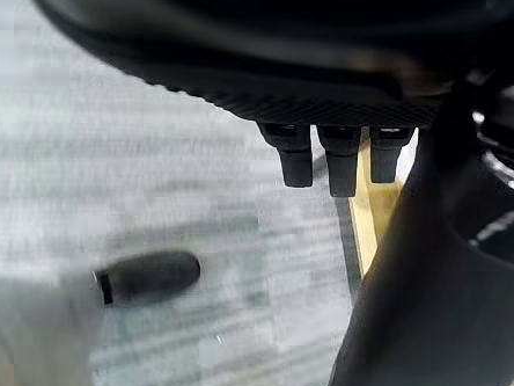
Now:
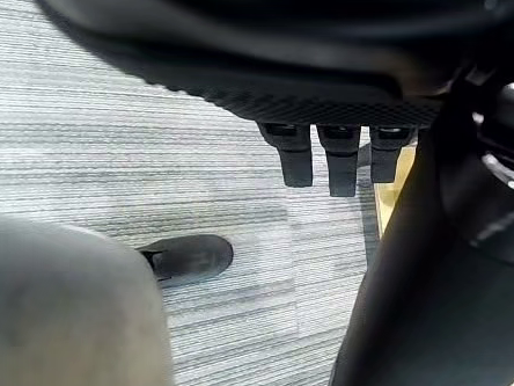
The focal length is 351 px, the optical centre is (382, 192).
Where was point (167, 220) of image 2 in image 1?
[128, 236]
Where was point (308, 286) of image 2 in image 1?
[284, 298]
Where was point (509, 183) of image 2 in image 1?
on the gripper
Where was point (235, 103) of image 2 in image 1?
on the gripper
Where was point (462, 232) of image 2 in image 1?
on the gripper
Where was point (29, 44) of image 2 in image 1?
out of view
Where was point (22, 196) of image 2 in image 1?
out of view
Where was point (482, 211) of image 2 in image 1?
on the gripper
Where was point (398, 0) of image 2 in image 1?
on the gripper
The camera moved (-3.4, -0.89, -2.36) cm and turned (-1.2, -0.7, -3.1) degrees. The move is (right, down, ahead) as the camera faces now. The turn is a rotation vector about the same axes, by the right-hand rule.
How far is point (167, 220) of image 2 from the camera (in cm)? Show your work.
In image 1: (128, 236)
Lens distortion: small
Without the rotation = (128, 236) rotated by (1.2, 0.7, 3.1) degrees = (133, 215)
Disparity in x = 133 - 167 = -34 px
Pixels from centre = 133 - 382 = -249 px
Depth = (focal length * move right - pixels from centre * move ahead) / disparity = (351 * (-3.4) - (-249) * (-2.36)) / (-34) = (-1193.4 - 587.64) / (-34) = -1781.04 / (-34) = 52.4 cm
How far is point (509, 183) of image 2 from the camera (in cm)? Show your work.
In image 1: it moves with the camera, so can't triangulate
Depth: about 4.9 cm
